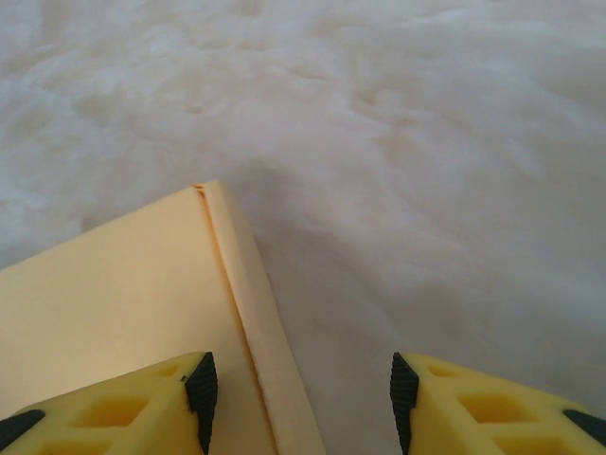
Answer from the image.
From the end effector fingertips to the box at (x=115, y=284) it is 64 millimeters.
